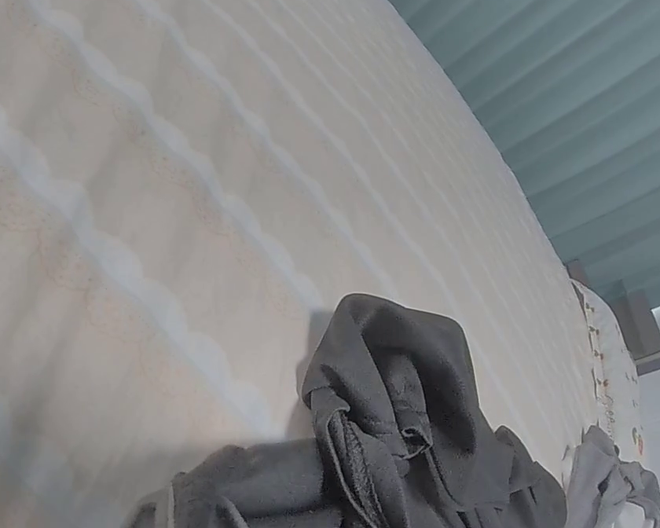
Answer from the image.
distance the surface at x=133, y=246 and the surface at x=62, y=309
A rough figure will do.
4cm.

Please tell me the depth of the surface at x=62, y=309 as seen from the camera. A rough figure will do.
12cm.

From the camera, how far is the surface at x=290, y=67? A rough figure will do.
34cm.

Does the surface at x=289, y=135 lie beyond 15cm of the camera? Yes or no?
Yes.

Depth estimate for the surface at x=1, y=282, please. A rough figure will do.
10cm.

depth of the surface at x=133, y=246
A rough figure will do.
15cm.

